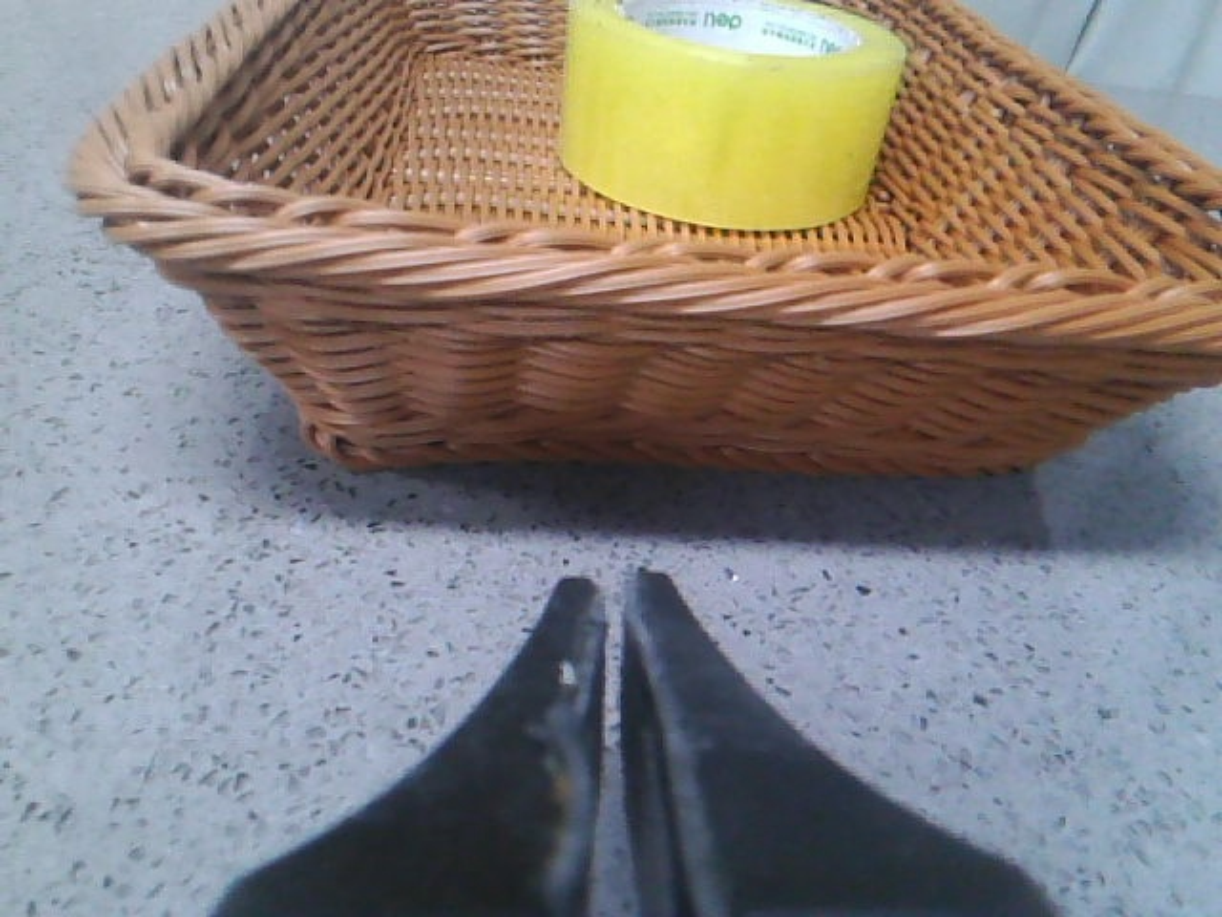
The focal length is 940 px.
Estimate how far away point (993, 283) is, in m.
0.158
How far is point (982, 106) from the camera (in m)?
0.304
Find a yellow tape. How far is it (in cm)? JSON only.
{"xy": [736, 111], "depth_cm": 27.6}
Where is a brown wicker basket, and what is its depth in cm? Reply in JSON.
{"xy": [631, 344], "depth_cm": 16.2}
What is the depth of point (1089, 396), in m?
0.185
